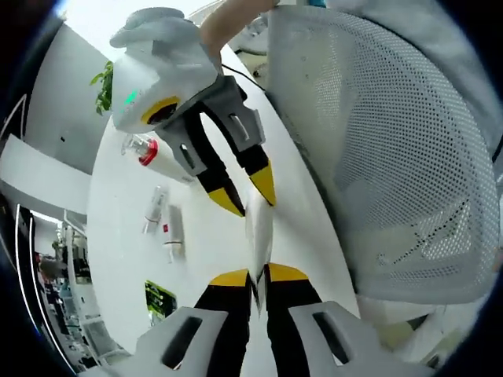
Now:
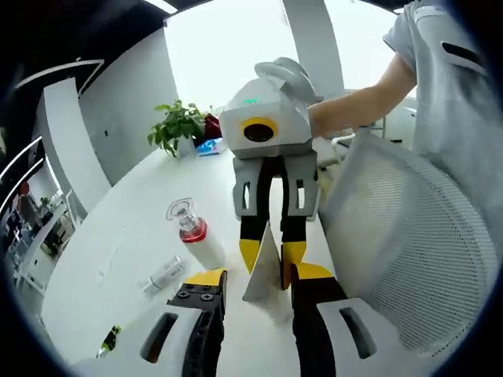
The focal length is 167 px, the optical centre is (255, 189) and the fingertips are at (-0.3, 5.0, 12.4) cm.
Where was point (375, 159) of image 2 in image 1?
[299, 31]
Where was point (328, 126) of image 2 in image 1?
[232, 29]
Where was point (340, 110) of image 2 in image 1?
[234, 11]
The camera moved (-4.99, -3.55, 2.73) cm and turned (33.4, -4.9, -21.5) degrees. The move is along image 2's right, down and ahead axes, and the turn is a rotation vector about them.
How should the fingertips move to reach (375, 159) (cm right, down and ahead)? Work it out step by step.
In image 1: (299, 31)
Lens distortion: large, but it has little effect on this depth
Corrected for the turn = (299, 31) rotated by (-33.4, 4.9, 21.5) degrees = (329, 177)
Disparity in x = 329 - 375 = -46 px
Pixels from centre = 329 - 255 = 74 px
Depth = (focal length · move right - pixels from centre · move ahead) / disparity = (167 · (-4.99) - 74 · 2.73) / (-46) = (-833.33 - 202.02) / (-46) = -1035.35 / (-46) = 22.5 cm
Right of the camera ≈ 20.1 cm
Down from the camera ≈ -5.0 cm
From the fingertips = (right, down, depth) - fingertips = (20.1, -5.0, 22.5) - (-0.3, 5.0, 12.4) = (20.4, -10.0, 10.1) cm
Between the fingers? no
